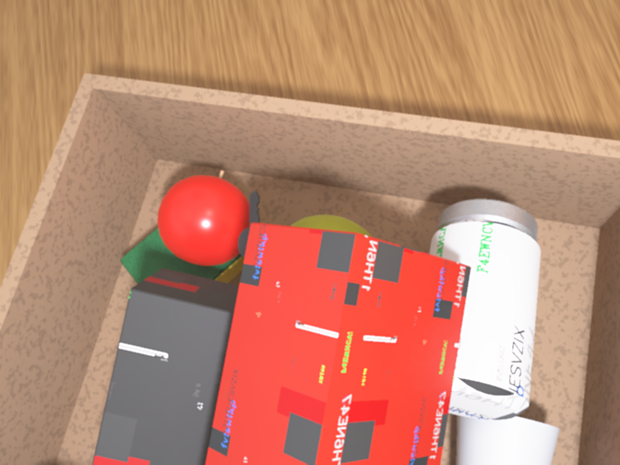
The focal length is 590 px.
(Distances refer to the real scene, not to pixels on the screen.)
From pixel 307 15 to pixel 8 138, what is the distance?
312 mm

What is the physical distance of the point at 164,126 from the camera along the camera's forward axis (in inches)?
18.22

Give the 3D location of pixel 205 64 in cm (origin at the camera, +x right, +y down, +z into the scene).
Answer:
(-10.0, -16.1, 56.6)

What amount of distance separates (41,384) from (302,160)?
9.96 inches

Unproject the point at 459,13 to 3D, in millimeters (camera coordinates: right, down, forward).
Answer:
(137, -201, 540)

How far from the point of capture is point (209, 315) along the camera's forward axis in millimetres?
328

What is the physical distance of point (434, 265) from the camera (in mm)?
294

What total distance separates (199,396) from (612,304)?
272 millimetres

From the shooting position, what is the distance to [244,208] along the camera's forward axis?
42.1 centimetres

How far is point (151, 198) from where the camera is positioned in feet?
1.719

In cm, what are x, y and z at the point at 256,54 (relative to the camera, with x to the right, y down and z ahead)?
(-5.0, -16.9, 56.0)

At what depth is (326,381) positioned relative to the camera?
0.800 feet

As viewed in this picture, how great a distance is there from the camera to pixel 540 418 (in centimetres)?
41.8

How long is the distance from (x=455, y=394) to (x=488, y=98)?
28.4 centimetres

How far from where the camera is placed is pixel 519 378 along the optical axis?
0.323 metres

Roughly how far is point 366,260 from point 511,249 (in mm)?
136

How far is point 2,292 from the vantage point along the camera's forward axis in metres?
0.385

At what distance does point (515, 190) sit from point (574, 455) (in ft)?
0.620
